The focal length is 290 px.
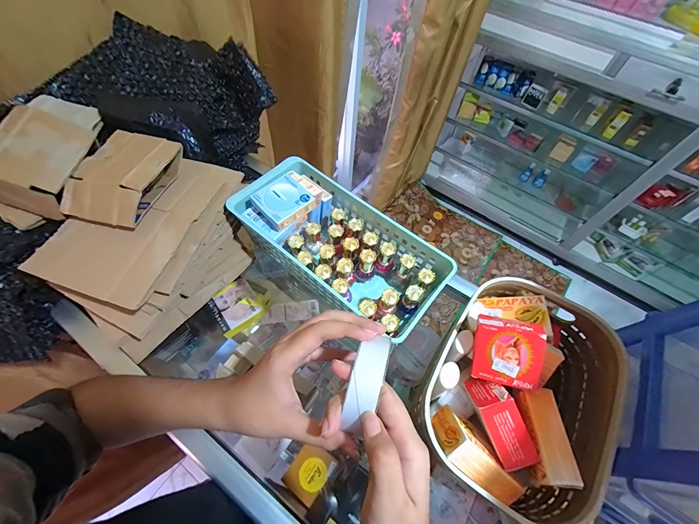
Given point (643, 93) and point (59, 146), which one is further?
point (643, 93)

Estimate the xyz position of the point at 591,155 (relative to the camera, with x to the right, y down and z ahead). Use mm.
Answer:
(1071, -469, 1301)

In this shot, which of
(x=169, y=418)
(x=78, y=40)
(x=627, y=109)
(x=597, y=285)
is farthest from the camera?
(x=597, y=285)

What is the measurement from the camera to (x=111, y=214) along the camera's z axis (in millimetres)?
359

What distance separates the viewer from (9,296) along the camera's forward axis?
35.4 centimetres

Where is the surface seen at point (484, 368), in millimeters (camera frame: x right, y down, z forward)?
(132, 105, 289)

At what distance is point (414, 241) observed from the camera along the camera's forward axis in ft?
1.30

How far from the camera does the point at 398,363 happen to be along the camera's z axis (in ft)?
1.73

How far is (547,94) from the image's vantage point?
1.25 meters

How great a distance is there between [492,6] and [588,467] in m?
1.44

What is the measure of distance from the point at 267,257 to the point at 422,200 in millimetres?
1308

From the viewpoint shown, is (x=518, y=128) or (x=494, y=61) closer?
(x=494, y=61)

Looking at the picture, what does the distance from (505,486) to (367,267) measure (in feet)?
0.89

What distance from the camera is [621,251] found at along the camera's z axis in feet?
4.83

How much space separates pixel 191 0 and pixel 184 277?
1.721ft

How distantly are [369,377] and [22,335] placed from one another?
0.49 meters

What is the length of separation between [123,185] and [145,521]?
0.34m

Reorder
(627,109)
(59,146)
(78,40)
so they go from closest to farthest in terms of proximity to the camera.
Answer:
(59,146)
(78,40)
(627,109)

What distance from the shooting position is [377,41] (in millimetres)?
1547

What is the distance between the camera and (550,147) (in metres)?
1.37

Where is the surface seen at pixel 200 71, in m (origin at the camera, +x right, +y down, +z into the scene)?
(-0.250, -0.321, 0.494)

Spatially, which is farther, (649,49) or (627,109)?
(627,109)

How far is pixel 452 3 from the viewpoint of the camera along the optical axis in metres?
0.91
